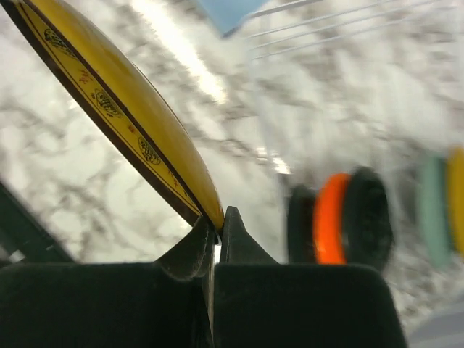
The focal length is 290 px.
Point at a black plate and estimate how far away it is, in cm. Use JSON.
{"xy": [300, 249], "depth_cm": 31.9}
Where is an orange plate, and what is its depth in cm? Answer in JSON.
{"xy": [328, 210], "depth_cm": 32.0}
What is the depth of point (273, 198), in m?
0.423
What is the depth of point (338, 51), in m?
0.400
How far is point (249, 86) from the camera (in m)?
0.407
